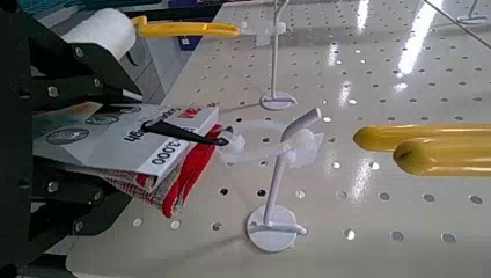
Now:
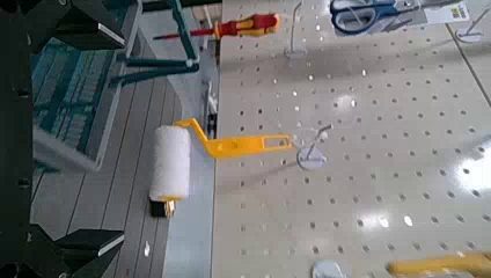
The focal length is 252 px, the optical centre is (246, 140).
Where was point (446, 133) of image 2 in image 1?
[458, 85]
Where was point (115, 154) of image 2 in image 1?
hidden
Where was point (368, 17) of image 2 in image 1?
out of view
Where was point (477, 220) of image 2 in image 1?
out of view
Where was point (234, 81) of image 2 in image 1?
[210, 48]
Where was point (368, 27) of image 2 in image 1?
out of view
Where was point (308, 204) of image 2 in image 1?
[264, 142]
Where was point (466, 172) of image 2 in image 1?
out of view
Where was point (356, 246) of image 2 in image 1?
[326, 191]
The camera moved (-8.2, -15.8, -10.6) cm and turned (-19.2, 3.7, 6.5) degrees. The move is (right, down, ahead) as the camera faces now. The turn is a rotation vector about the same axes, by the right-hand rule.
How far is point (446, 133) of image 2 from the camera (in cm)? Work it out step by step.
In image 1: (458, 85)
Lens distortion: small
Without the rotation = (458, 85) rotated by (19.2, -3.7, -6.5) degrees = (449, -35)
Shift in y = -35 - 133 = -168 px
Pixels from centre = -35 - 140 = -175 px
Depth = (focal length * move down - pixels from centre * move ahead) / shift = (252 * (-15.8) - (-175) * (-10.6)) / (-168) = (-3981.6 - 1855) / (-168) = -5836.6 / (-168) = 34.7 cm
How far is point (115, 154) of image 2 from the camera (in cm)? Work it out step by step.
In image 1: hidden, so can't triangulate
Depth: about 57.9 cm
